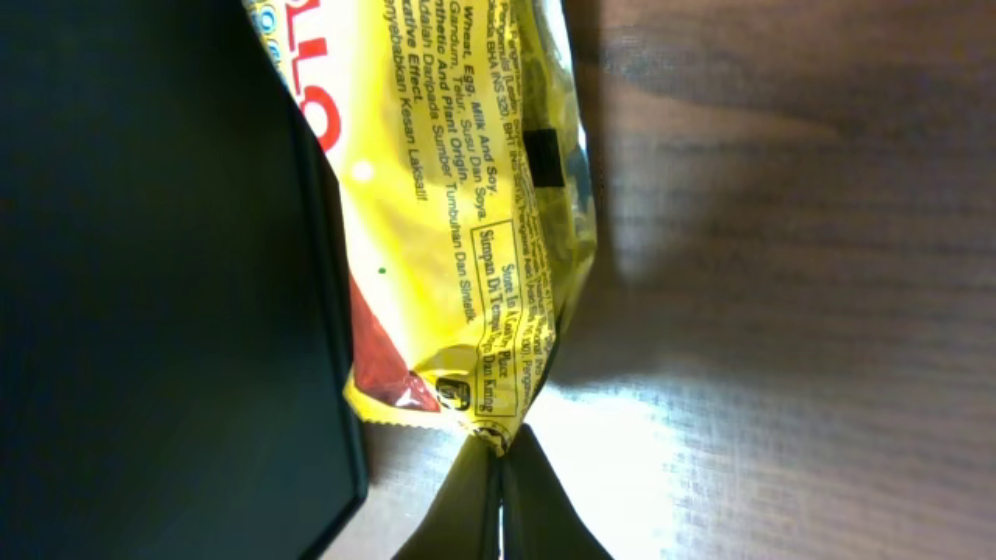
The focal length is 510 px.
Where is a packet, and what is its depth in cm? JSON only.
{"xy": [430, 80], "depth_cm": 7.4}
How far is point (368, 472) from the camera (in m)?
0.14
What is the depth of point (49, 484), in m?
0.07
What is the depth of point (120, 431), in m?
0.08
